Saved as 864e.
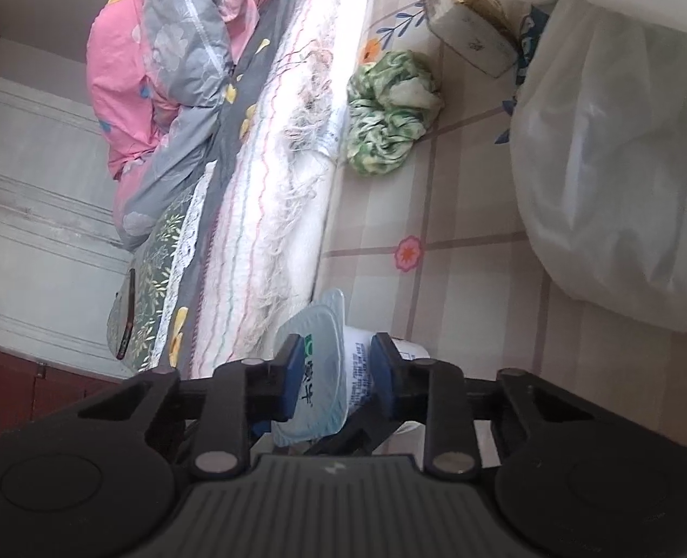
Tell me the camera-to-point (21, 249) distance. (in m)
1.969 meters.
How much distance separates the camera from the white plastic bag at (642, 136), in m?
0.069 meters.
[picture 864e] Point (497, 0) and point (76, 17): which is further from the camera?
Point (76, 17).
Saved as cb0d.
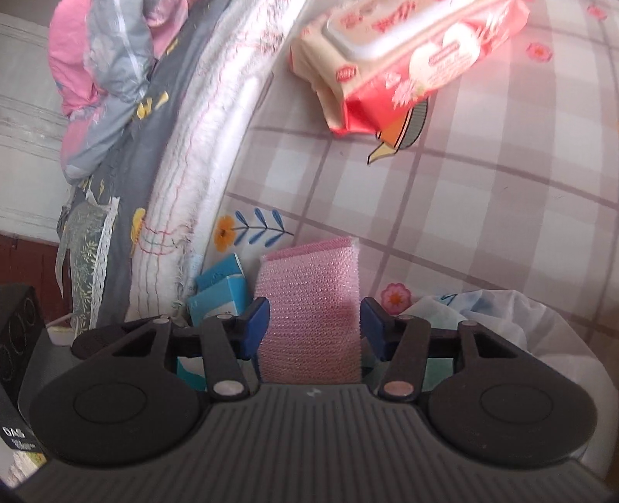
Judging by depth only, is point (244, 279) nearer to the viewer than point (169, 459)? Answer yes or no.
No.
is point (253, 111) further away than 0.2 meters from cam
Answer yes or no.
Yes.
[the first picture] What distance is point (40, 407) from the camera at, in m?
1.952 meters.
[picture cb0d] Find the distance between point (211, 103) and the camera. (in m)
0.258 meters.
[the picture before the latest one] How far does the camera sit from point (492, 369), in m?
0.168 meters.
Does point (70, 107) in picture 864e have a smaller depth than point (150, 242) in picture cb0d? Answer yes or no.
No.
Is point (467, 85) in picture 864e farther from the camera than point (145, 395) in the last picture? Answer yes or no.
Yes.
